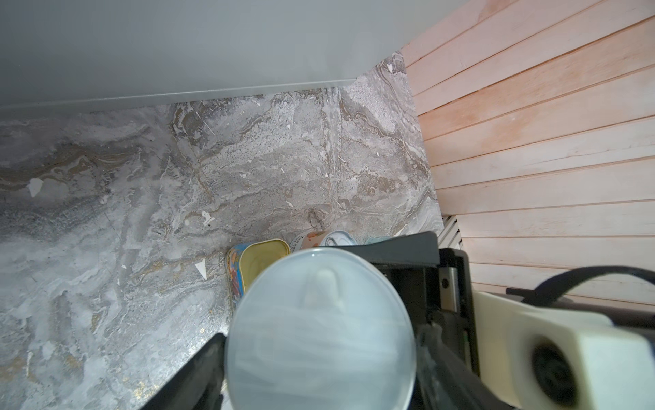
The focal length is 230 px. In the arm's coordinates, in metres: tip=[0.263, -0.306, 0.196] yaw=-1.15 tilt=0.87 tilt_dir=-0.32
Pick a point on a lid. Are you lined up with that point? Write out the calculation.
Lid: pixel (321, 349)
Spot straight below the gripper: (319, 344)
Offset right in the picture ≈ -0.002 m
Offset up in the picture ≈ 0.000 m
Picture right, in the arm's axes = (cos(yaw), sin(yaw)) = (cos(-1.15), sin(-1.15)) = (0.408, -0.913)
Picture up, in the arm's axes = (-sin(yaw), cos(yaw)) = (0.913, 0.408)
Move = offset right × picture right + offset up × picture up = -0.002 × (0.408, -0.913) + 0.000 × (0.913, 0.408) = (-0.001, 0.002) m
Goal = tip + move = (0.263, -0.306) + (-0.001, 0.002) = (0.262, -0.304) m
Distance to move = √((-0.001)² + 0.002²) = 0.002 m
Lined up (within 0.02 m)? 0.002 < 0.02, so yes
